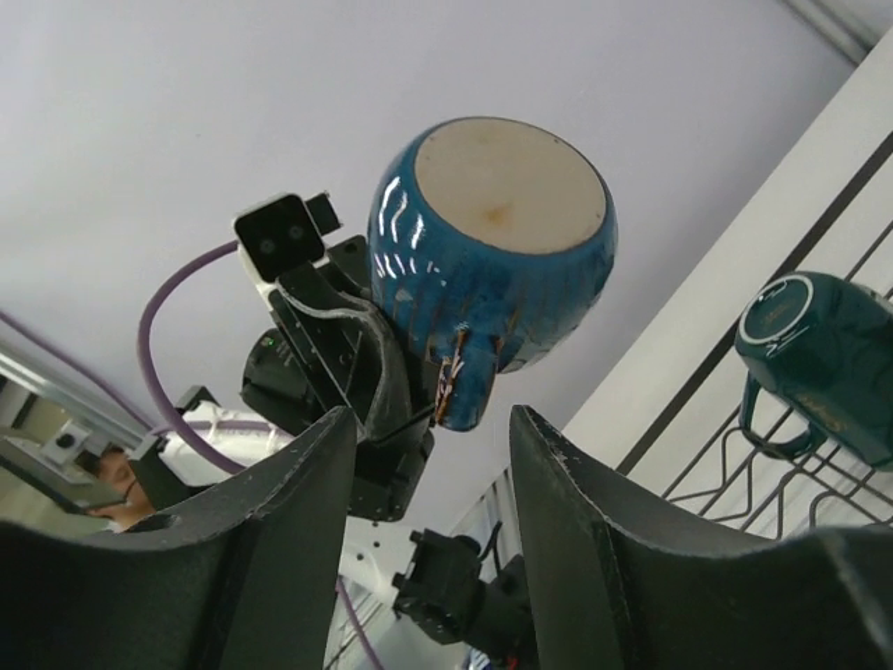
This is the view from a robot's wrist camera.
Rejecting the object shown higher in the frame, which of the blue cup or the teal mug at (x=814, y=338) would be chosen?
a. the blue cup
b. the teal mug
b
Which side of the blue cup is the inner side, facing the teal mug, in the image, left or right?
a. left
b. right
b
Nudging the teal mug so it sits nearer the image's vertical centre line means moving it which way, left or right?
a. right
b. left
b
